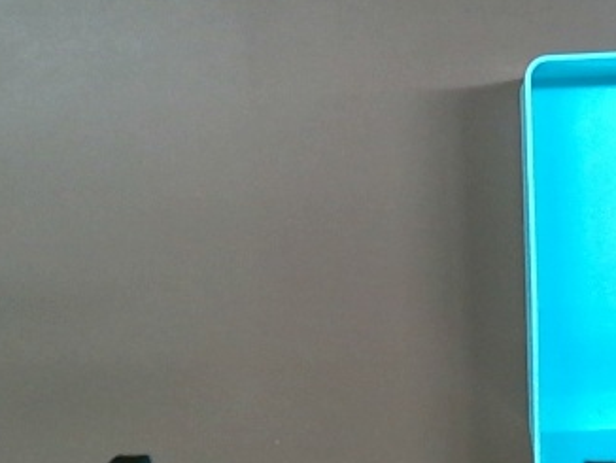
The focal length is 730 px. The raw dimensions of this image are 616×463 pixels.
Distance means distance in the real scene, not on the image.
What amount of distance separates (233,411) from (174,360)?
0.216 feet

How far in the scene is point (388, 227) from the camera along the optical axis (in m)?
0.596

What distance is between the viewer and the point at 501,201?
577 mm

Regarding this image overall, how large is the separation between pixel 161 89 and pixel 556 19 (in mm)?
319

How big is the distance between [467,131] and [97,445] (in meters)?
0.415

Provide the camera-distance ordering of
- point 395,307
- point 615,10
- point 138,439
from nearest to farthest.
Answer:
point 615,10 → point 395,307 → point 138,439

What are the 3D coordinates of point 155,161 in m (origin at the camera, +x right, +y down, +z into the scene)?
(-0.121, -0.057, 0.618)

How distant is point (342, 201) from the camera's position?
598mm

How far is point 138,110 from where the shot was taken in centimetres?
61.3

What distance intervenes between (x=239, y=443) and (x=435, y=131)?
315mm

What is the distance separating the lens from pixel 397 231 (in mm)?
595

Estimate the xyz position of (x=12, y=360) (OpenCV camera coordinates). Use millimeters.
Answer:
(-247, 108, 667)

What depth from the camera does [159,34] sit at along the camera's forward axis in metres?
0.599

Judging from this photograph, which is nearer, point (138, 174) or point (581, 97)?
point (581, 97)

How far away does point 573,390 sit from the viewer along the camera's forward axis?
0.592m

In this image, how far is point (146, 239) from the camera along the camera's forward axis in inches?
24.80

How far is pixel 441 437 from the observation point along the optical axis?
0.620m

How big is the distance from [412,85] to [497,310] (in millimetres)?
197

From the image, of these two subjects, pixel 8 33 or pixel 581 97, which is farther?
pixel 8 33

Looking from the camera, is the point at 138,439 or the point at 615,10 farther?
the point at 138,439

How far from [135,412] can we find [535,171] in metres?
0.395

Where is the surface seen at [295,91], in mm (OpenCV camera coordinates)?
(-9, -112, 589)

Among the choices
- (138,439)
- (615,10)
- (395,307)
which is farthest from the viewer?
(138,439)
